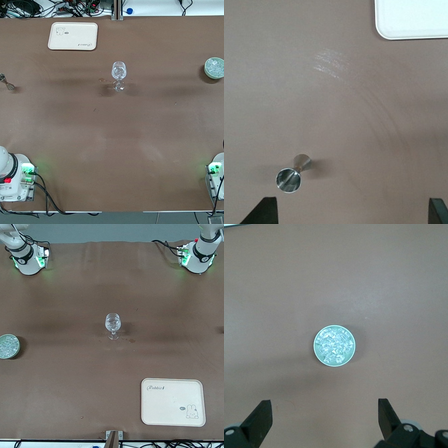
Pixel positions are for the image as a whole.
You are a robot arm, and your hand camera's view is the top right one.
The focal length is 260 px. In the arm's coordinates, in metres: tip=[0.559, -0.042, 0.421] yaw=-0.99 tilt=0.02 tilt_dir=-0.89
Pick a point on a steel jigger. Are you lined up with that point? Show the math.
Steel jigger: pixel (289, 179)
Where the gripper would land: (361, 127)
Gap right in the picture ~ -0.137 m
Gap up in the picture ~ -0.085 m
Picture right, in the arm's axes = (cos(yaw), sin(yaw)) = (cos(-0.99), sin(-0.99)) = (0.549, -0.836)
Picture up, in the arm's axes = (-sin(yaw), cos(yaw)) = (0.836, 0.549)
Move = gap right * picture right + gap up * picture up = -0.137 * (0.549, -0.836) + (-0.085) * (0.836, 0.549) = (-0.146, 0.068) m
New position = tip + move = (0.559, -0.042) + (-0.146, 0.068) = (0.413, 0.026) m
Distance to move = sqrt((-0.146)**2 + 0.068**2) = 0.161 m
Lined up (within 0.02 m)? 0.161 >= 0.02, so no
